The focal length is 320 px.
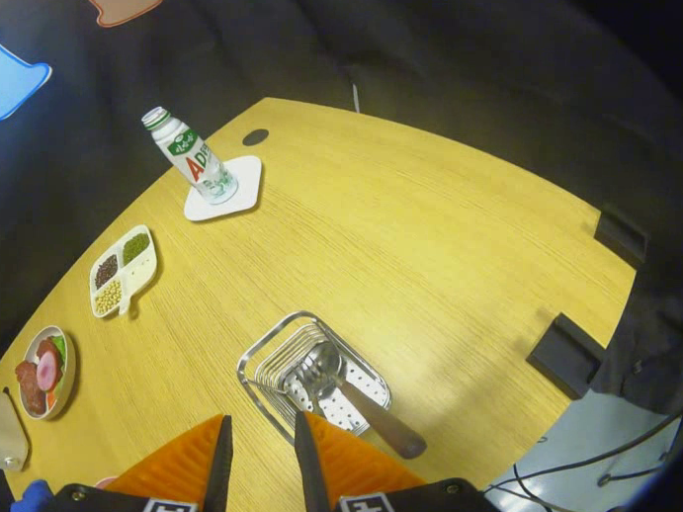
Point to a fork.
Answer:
(302,380)

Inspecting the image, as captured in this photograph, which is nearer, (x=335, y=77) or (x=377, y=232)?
(x=377, y=232)

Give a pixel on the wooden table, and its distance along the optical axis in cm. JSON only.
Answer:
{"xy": [433, 240], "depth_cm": 35.1}

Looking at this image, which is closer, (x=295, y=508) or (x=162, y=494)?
(x=162, y=494)

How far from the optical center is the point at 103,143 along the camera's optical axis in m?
0.467

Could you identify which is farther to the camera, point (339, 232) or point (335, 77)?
point (335, 77)

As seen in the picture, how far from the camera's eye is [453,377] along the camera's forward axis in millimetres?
255

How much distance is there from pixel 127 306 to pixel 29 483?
0.480 m

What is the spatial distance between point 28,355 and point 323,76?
95.7cm

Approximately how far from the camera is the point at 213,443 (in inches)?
3.79

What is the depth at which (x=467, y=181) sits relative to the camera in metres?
0.393

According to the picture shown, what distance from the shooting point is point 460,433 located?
219 millimetres

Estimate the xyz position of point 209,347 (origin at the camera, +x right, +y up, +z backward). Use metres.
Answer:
(-0.148, -0.119, -0.331)

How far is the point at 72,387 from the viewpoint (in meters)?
0.336

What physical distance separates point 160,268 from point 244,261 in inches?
6.20

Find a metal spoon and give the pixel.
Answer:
(358, 396)

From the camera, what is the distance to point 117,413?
0.294 meters

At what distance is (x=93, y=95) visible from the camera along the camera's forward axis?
391 millimetres

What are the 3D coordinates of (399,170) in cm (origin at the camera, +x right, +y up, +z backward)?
(8.5, 13.5, -43.2)

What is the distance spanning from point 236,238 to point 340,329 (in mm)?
216
